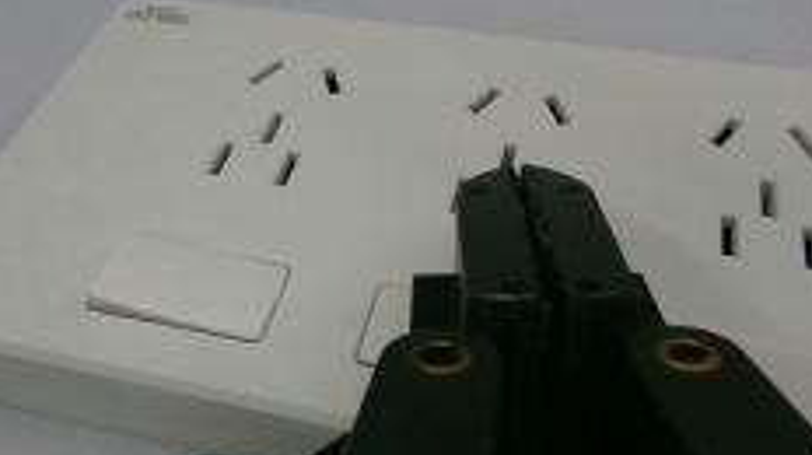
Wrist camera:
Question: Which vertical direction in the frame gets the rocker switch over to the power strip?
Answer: up

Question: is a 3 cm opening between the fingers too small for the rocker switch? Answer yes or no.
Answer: No.

